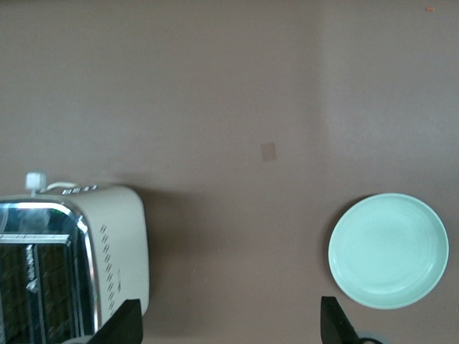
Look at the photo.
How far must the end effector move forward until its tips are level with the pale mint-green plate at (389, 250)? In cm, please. 35.0 cm.
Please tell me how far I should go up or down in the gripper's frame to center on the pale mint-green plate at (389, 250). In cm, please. 7.1 cm down.
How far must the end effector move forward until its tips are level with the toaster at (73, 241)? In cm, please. 19.3 cm.
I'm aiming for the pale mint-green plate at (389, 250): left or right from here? Right.
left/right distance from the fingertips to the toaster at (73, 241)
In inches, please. 8.0 in left.
